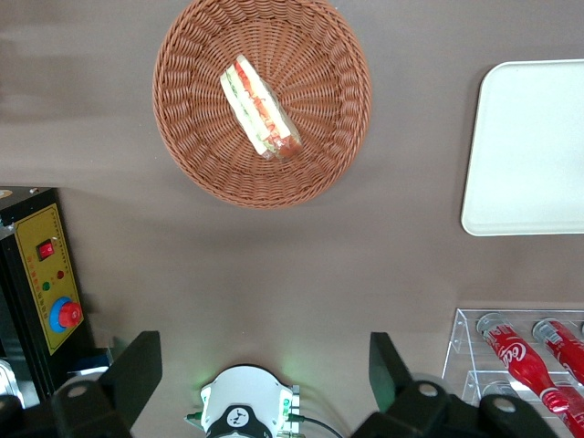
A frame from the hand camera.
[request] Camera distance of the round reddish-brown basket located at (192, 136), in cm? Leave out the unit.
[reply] 52.4
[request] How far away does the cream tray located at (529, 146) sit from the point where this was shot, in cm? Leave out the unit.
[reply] 54.1
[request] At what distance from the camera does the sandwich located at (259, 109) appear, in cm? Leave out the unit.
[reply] 43.3
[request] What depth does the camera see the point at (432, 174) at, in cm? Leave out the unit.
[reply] 56.1
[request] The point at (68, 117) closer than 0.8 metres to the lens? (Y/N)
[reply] Y.
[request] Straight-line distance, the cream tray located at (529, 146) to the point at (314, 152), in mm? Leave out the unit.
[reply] 332
